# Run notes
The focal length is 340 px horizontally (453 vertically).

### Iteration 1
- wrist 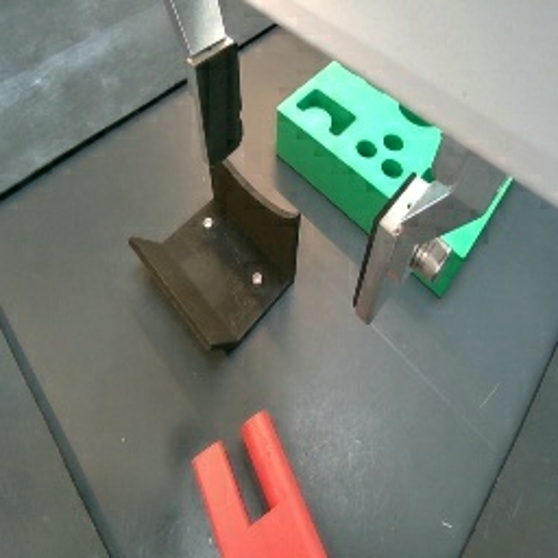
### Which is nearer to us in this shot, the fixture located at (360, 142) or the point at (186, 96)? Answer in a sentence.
I'd say the fixture located at (360, 142).

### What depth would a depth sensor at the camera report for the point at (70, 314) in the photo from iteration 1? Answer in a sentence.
I'd estimate 32.4 centimetres.


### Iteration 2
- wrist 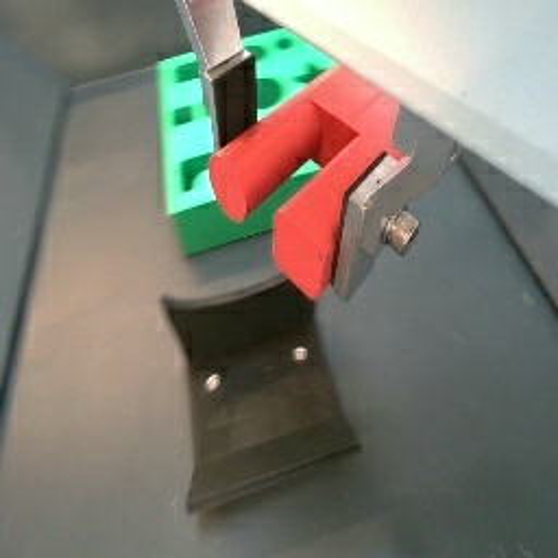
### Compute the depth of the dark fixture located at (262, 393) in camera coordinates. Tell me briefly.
28.1 centimetres.

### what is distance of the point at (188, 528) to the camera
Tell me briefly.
Roughly 24.6 centimetres.

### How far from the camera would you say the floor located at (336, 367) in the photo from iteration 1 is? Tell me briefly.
Approximately 30.4 centimetres.

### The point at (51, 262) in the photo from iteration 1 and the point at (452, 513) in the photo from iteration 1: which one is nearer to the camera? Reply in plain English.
Should be the point at (452, 513) in the photo from iteration 1.


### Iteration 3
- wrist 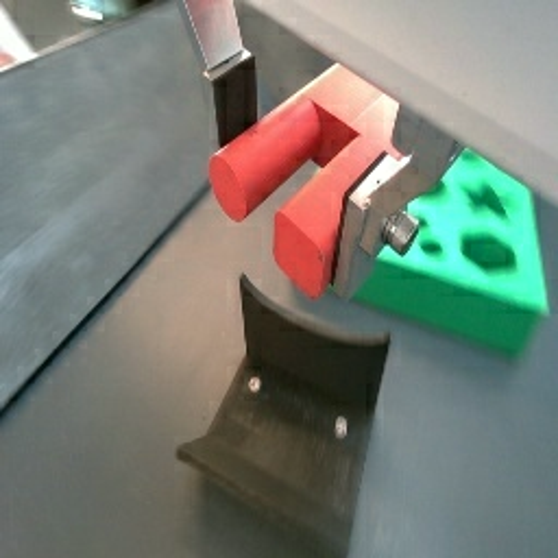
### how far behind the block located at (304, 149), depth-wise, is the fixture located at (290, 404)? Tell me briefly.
Approximately 12.6 centimetres.

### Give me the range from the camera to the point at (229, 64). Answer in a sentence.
I'd estimate 13.8 centimetres.

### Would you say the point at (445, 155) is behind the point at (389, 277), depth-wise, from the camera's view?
No


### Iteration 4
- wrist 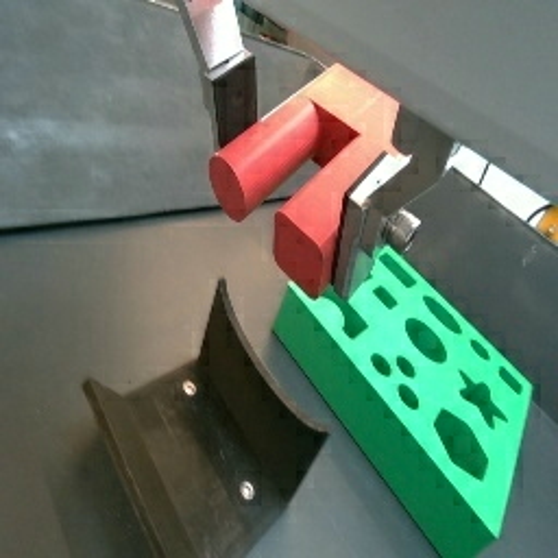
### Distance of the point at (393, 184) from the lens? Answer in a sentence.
That's 10.4 centimetres.

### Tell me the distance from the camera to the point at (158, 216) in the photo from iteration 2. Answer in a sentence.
I'd say 39.2 centimetres.


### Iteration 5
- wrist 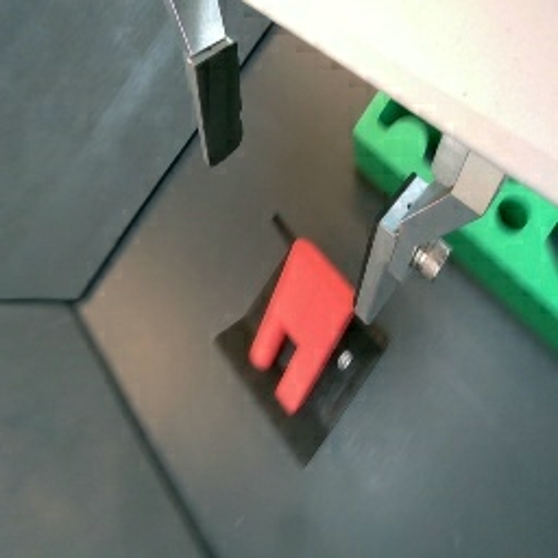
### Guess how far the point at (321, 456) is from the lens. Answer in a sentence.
The depth is 31.6 centimetres.

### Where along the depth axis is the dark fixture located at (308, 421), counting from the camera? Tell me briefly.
Roughly 30.9 centimetres from the viewpoint.

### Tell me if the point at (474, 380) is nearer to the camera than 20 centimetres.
No

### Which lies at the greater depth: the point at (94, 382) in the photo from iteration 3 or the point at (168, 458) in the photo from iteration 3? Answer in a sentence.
That's the point at (94, 382) in the photo from iteration 3.

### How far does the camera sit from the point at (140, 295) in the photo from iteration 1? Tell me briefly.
33.4 centimetres, roughly.


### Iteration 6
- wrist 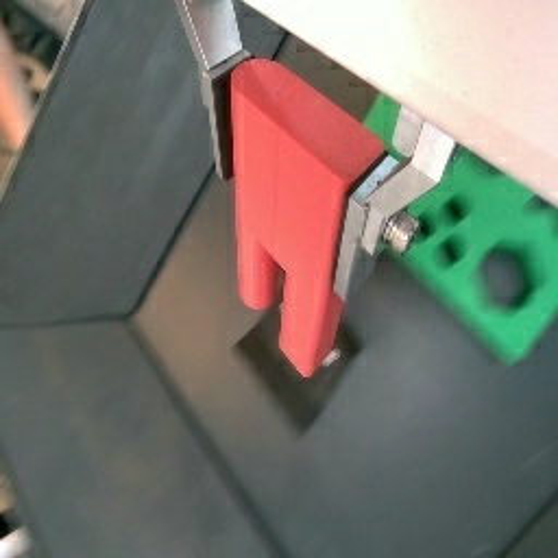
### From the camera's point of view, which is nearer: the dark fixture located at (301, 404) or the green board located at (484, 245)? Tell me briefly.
the green board

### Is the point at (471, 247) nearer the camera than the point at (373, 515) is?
Yes

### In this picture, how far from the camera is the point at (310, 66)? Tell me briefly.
Somewhere near 45.4 centimetres.

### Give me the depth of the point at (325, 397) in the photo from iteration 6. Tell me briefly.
42.0 centimetres.

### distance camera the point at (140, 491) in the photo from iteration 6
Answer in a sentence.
I'd say 43.8 centimetres.

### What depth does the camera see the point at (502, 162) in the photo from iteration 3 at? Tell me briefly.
Approximately 6.4 centimetres.

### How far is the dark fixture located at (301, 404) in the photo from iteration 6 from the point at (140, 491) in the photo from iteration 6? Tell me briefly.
~22.7 centimetres

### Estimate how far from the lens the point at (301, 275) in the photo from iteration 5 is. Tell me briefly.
About 26.7 centimetres.

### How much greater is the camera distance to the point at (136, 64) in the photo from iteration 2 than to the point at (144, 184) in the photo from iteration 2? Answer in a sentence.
My estimate is 12.5 centimetres.

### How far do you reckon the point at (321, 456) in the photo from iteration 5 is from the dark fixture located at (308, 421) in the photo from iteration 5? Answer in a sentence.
I get 3.1 centimetres.

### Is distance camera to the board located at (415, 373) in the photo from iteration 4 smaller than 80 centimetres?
Yes

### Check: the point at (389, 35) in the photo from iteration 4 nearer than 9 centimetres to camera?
Yes

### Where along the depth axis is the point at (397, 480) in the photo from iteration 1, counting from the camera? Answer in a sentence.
That's 26.4 centimetres.

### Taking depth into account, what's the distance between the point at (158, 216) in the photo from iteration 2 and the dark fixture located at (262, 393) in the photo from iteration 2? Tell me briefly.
About 20.8 centimetres.

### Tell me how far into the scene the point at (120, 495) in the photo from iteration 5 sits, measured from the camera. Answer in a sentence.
I'd estimate 32.6 centimetres.

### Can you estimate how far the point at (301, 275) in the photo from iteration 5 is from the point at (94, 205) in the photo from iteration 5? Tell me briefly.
Just about 27.2 centimetres.

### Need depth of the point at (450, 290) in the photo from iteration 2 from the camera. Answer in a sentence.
I'd say 31.9 centimetres.

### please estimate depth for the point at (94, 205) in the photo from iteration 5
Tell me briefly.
Looks like 39.6 centimetres.

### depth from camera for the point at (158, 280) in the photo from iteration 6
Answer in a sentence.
That's 53.1 centimetres.

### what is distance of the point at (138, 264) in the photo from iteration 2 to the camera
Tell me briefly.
Approximately 36.2 centimetres.

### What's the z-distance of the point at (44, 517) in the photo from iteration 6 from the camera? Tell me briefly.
Roughly 40.9 centimetres.

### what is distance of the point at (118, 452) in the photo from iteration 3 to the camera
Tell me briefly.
Approximately 27.1 centimetres.

